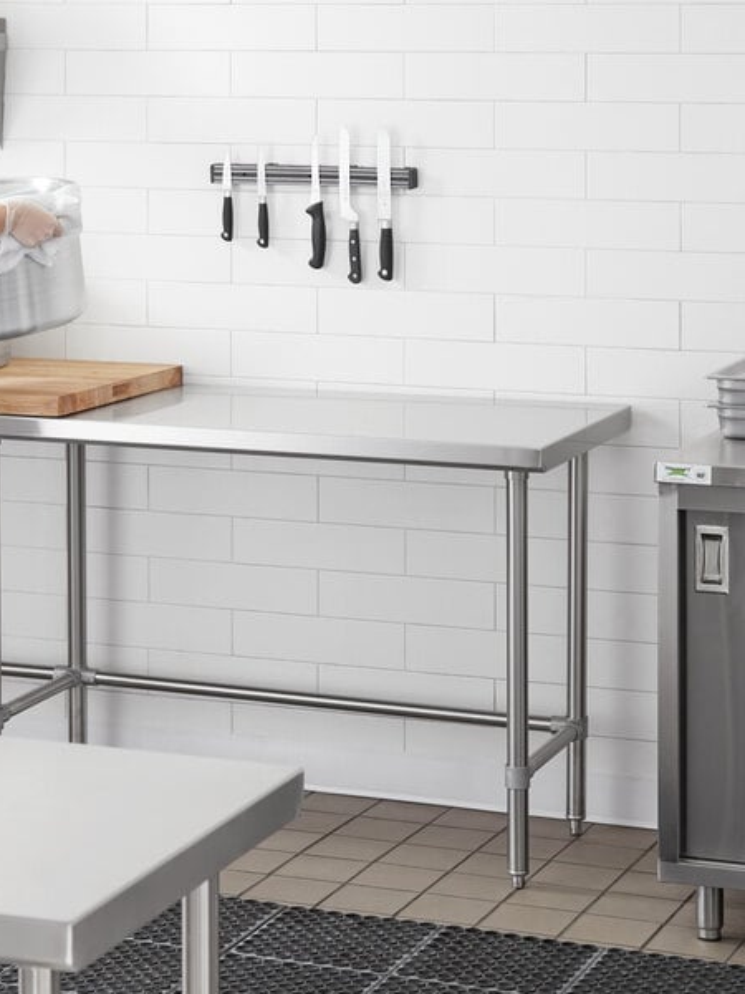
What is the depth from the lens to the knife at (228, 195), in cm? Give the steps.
Opposite edges: (228, 159), (227, 242)
Actual size across the view ≈ 18.8 cm
Size in pixels = √((228 − 227)² + (242 − 159)²) = 83 px
Focal length ≈ 3210 px
Distance = focal length × actual size ÷ size in pixels = 3210 × 18.8 ÷ 83 = 727.1 cm
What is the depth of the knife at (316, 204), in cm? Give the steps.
Opposite edges: (313, 141), (320, 269)
Actual size across the view ≈ 28.4 cm
Size in pixels = √((320 − 313)² + (269 − 141)²) = 128 px
Distance = focal length × actual size ÷ size in pixels = 3210 × 28.4 ÷ 128 = 712.2 cm
